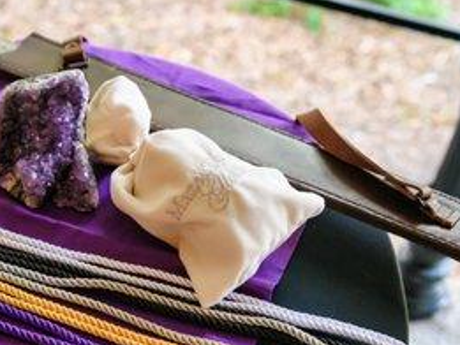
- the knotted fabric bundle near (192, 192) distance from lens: 844 mm
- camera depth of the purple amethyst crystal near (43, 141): 901 mm
